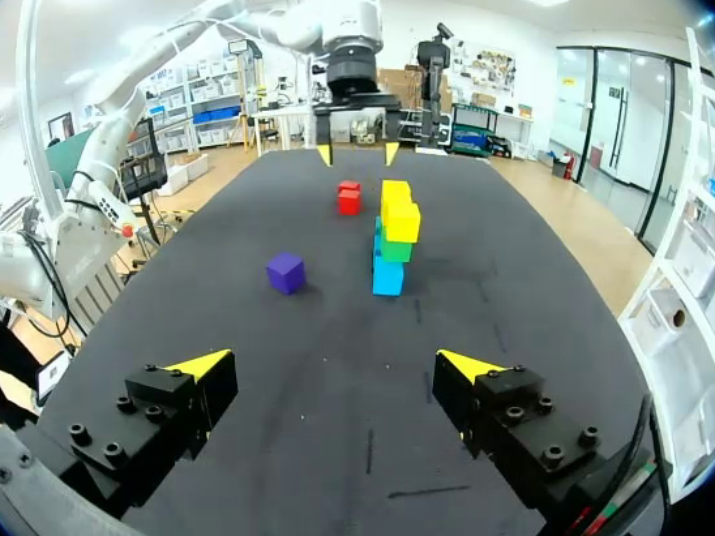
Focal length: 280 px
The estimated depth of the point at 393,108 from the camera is 35.2 centimeters.
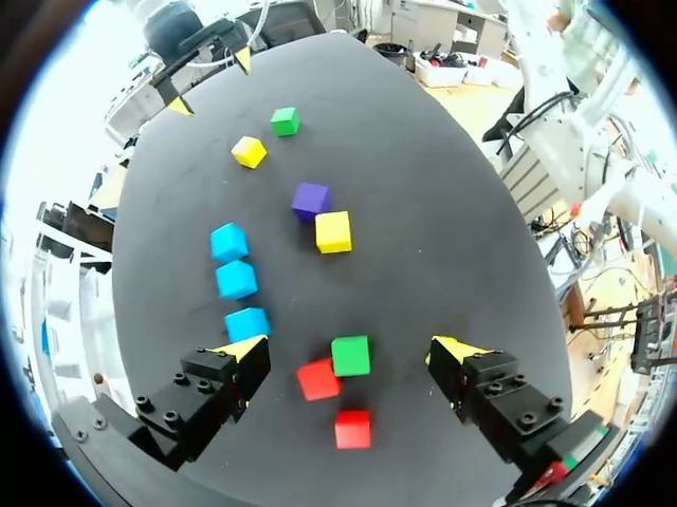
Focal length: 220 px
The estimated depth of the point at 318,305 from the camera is 21.6 centimeters.
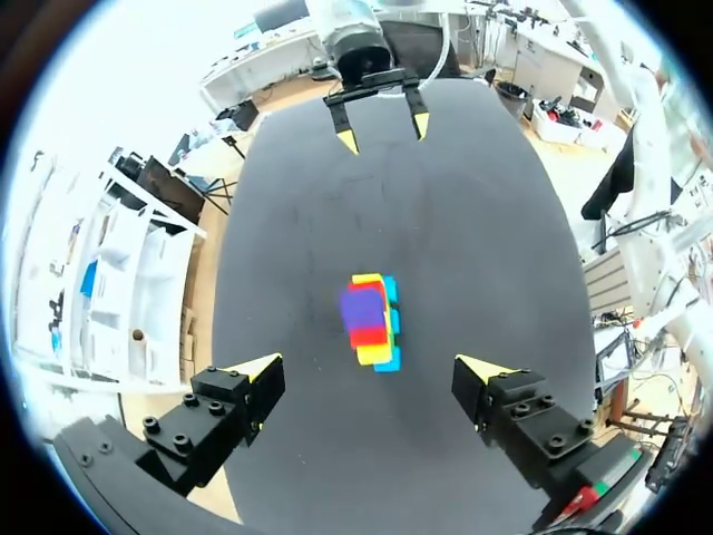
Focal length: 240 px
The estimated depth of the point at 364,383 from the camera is 30.1 centimeters.
